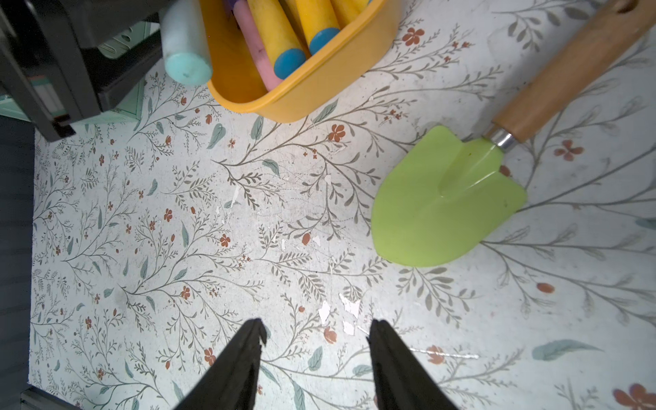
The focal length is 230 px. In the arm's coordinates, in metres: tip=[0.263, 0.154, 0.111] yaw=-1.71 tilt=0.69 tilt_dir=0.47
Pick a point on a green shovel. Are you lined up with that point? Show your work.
Green shovel: pixel (444, 202)
Spot straight below the gripper: (373, 278)
Gap right in the picture ~ 0.053 m
Gap up in the picture ~ 0.056 m
Picture right, in the arm's axes = (cos(yaw), sin(yaw)) = (cos(-1.71), sin(-1.71)) = (-0.139, -0.990)
Picture up, in the arm's axes = (-sin(yaw), cos(yaw)) = (0.990, -0.139)
Move = gap right * picture right + gap up * picture up = 0.053 * (-0.139, -0.990) + 0.056 * (0.990, -0.139) = (0.048, -0.060) m
Goal = tip + move = (0.263, 0.154) + (0.048, -0.060) = (0.311, 0.094) m
Distance to move = sqrt(0.048**2 + (-0.060)**2) = 0.077 m
Lined up (within 0.02 m)? 0.077 >= 0.02, so no
